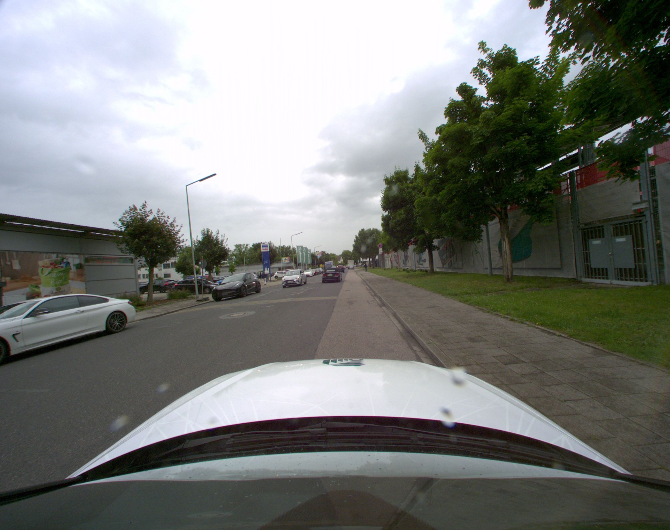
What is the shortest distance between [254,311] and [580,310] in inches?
356

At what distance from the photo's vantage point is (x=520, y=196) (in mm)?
9303

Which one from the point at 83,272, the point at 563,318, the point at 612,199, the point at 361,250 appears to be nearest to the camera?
the point at 563,318

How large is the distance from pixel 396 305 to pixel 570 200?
8.03 metres

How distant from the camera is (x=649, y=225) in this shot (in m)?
7.17

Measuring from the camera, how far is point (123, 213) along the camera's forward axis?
15.4 meters

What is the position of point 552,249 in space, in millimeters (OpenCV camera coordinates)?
(9125, -584, 10739)

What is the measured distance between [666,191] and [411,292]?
7.79m

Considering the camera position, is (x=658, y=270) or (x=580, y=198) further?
(x=580, y=198)

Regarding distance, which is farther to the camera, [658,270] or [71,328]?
[658,270]

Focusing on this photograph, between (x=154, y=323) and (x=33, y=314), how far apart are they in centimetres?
306

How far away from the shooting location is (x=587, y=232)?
912cm

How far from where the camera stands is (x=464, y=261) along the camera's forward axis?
62.6ft

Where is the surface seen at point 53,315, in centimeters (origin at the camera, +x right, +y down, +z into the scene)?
(-721, 128, 631)

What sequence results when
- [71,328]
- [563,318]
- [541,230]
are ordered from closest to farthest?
[563,318] → [71,328] → [541,230]

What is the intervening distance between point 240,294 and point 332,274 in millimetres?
9046

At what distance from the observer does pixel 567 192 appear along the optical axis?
32.1 feet

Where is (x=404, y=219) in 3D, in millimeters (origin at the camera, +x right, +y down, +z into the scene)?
(4702, -3142, 18298)

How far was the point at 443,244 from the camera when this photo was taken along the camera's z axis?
22.9 metres

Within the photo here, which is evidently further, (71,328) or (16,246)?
(16,246)

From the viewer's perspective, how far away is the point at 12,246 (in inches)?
492

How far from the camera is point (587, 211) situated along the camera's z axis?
355 inches

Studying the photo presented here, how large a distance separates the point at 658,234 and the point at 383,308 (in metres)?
7.91
